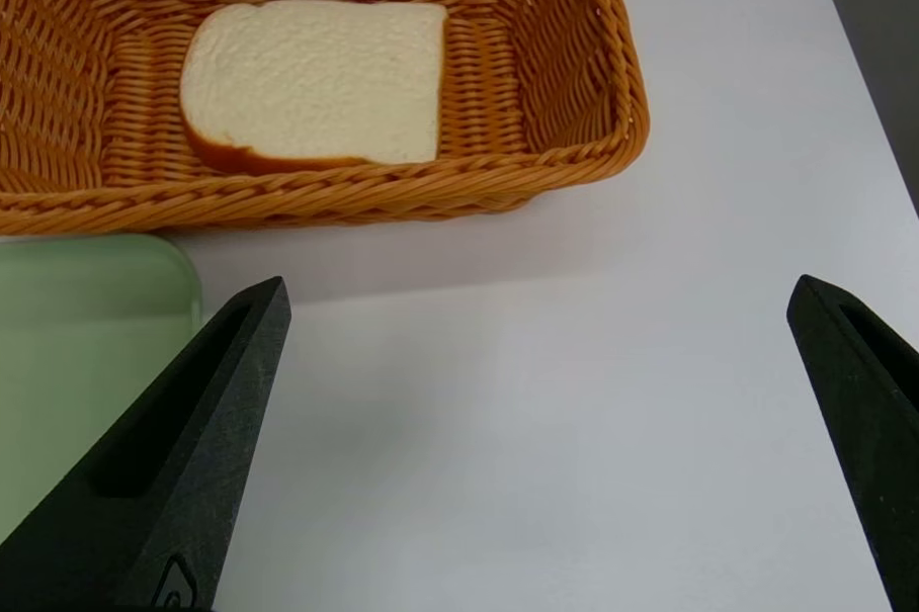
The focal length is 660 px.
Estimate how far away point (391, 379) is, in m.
0.324
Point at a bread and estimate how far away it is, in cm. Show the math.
Location: (310, 72)
Endpoints: (180, 86), (439, 86)
Size in pixels = 439 − 180 = 259 px
True size ≈ 13.0 cm
Distance from the camera = focal length × true size ÷ size in pixels = 660 × 13.0 ÷ 259 = 33.1 cm
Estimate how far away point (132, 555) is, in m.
0.062
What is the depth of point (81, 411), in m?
0.305
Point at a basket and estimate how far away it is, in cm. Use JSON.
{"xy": [50, 153], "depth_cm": 30.8}
